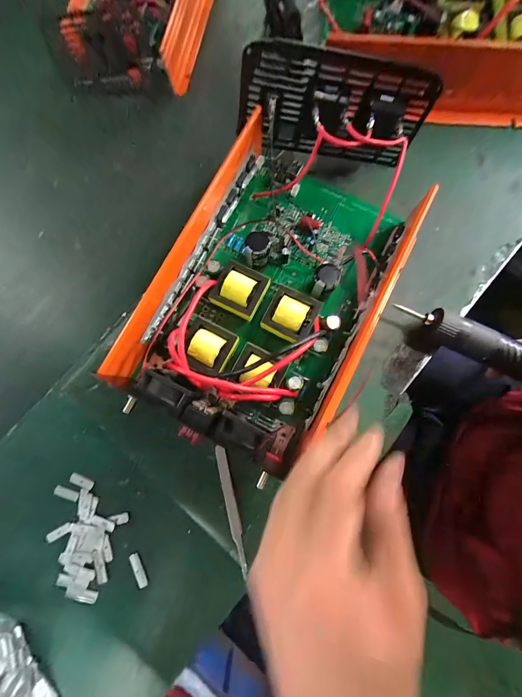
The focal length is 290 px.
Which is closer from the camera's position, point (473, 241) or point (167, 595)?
point (167, 595)

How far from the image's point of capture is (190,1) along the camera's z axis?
14.26 inches

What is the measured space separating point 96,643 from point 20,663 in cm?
5.9

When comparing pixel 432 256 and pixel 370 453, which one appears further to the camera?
pixel 432 256

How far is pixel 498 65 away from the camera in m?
0.300

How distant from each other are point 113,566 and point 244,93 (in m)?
0.473

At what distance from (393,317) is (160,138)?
42.8 cm

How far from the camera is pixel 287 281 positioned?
0.314 metres

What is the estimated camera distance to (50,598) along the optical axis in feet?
0.954

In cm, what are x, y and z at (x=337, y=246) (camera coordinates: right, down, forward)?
(8.4, -11.2, 32.0)

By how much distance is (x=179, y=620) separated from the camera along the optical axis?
27.8cm

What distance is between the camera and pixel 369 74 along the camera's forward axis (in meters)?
0.255

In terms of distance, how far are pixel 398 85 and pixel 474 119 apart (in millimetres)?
146

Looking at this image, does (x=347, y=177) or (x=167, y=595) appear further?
(x=347, y=177)

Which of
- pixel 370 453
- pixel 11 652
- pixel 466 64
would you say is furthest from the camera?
pixel 466 64

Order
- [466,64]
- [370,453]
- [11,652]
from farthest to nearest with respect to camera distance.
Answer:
[466,64] > [11,652] > [370,453]

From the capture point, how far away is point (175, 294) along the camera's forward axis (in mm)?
296

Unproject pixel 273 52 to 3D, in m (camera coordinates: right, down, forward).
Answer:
(0.010, -0.245, 0.243)

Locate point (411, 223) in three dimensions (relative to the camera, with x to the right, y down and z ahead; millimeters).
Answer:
(149, -124, 288)

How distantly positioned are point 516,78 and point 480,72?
4.3 centimetres

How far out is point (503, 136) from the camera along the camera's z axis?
1.151 feet

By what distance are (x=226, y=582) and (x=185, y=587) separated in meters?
0.041

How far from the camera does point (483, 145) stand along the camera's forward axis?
34.6 centimetres
